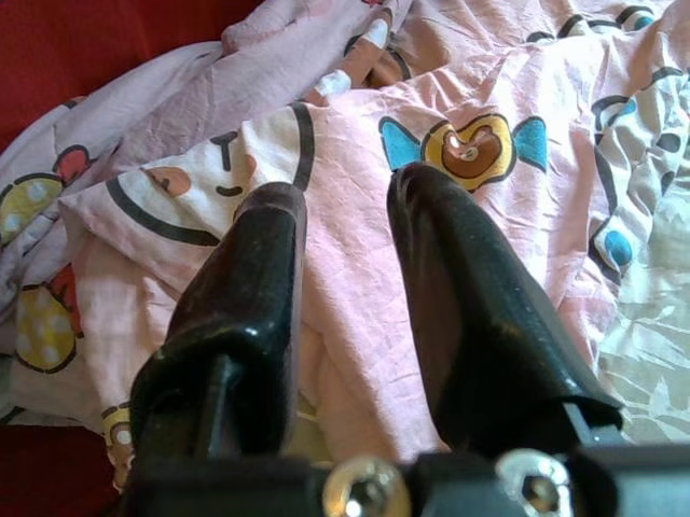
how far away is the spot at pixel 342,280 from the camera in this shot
approx. 10.6 in
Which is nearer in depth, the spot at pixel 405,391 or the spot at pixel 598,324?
the spot at pixel 405,391
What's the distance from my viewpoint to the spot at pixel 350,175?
approx. 11.6 in
